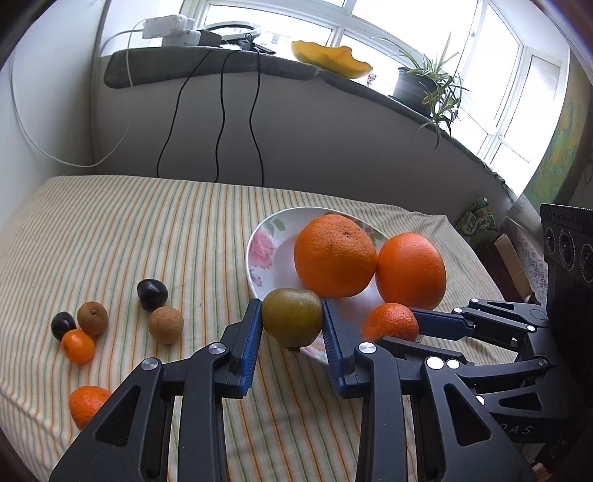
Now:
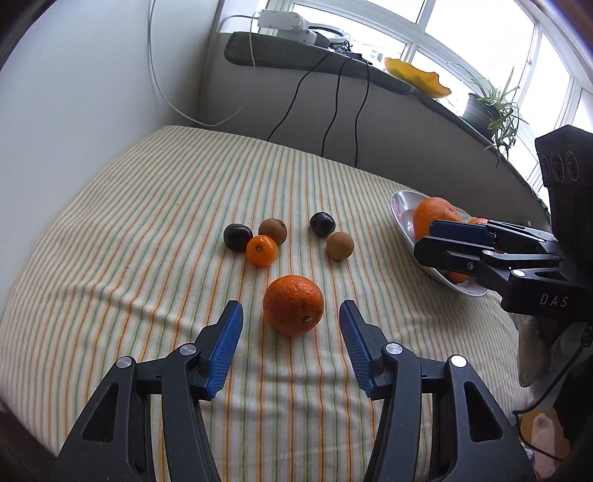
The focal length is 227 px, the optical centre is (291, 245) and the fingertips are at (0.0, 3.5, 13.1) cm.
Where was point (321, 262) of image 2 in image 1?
[146, 348]
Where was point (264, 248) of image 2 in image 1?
[70, 348]
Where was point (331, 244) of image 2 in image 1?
[150, 329]
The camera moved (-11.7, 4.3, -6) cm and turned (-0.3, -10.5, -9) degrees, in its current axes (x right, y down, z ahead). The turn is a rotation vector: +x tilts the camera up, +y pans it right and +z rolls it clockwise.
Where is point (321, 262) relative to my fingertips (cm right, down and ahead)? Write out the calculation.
Same point in image 1: (146, 348)
Lens distortion: too large to triangulate
Estimated depth ~ 20.4 cm
Right of the camera = (x - centre x) * depth / focal length = (321 - 291) * 20.4 / 227 = 2.7 cm
Down from the camera = (y - centre y) * depth / focal length = (262 - 245) * 20.4 / 227 = 1.5 cm
From the fingertips = (right, down, depth) - fingertips = (2.7, 1.5, 20.4) - (0.0, 3.5, 13.1) = (2.7, -2.0, 7.3) cm
Is that point where the fingertips would close? no
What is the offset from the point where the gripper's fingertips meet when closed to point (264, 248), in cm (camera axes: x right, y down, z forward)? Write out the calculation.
Same point in image 1: (70, 348)
Lens distortion: too large to triangulate
Estimated depth ~ 16.7 cm
Right of the camera = (x - centre x) * depth / focal length = (264 - 291) * 16.7 / 227 = -2.0 cm
Down from the camera = (y - centre y) * depth / focal length = (248 - 245) * 16.7 / 227 = 0.2 cm
From the fingertips = (right, down, depth) - fingertips = (-2.0, 0.2, 16.7) - (0.0, 3.5, 13.1) = (-2.0, -3.3, 3.6) cm
Is that point where the fingertips would close? no
